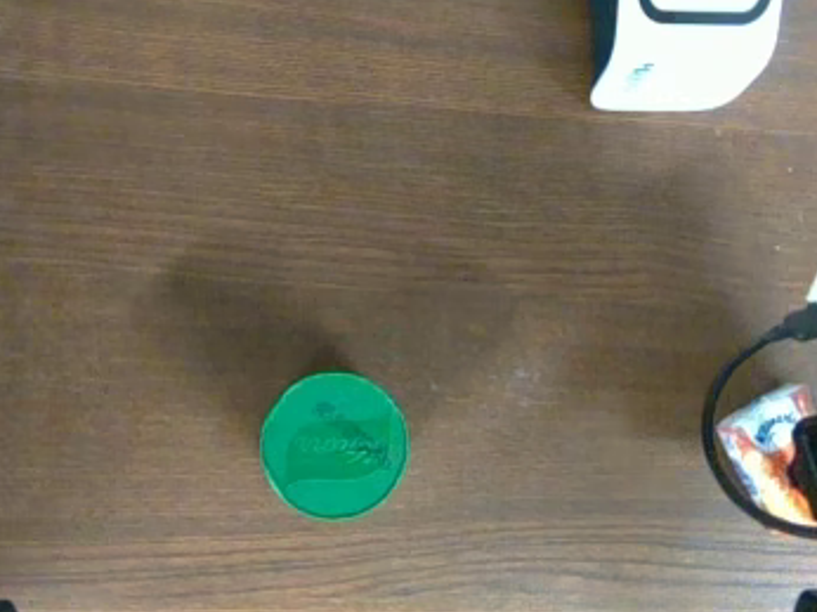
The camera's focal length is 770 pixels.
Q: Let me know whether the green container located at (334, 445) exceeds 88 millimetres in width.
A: no
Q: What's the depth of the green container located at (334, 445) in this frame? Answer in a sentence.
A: The estimated depth of the green container located at (334, 445) from the camera is 340 millimetres.
